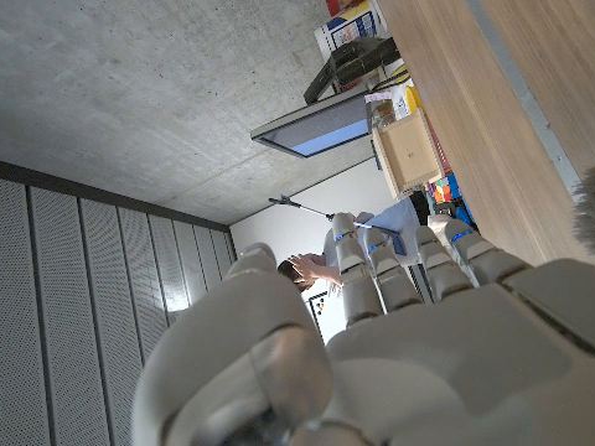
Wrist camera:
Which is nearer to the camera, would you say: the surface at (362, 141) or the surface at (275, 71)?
surface at (275, 71)
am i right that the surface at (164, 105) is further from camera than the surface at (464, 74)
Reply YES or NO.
YES.
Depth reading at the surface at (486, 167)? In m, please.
0.33
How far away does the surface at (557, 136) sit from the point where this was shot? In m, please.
0.19
